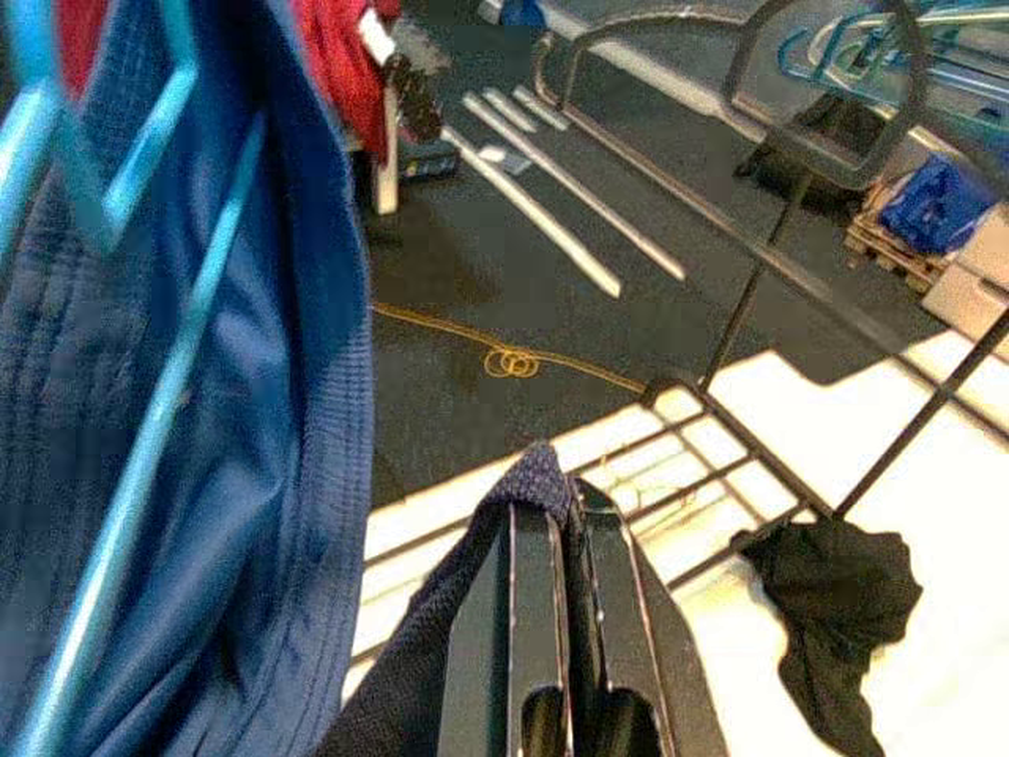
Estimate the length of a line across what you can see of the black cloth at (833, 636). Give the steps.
True span ≈ 19.1 cm
Edge pixels: (784, 654), (915, 608)
Apparent span = √((915 - 784)² + (654 - 608)²) = 139 px
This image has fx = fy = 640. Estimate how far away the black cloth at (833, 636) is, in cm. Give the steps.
Depth = focal length · true span / apparent span = 640 · 19.1 / 139 = 87.9 cm
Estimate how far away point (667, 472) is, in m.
1.10
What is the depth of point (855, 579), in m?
0.90
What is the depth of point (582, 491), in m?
0.10
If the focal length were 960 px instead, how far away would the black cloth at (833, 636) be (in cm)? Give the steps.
Depth = focal length · true span / apparent span = 960 · 19.1 / 139 = 131.9 cm
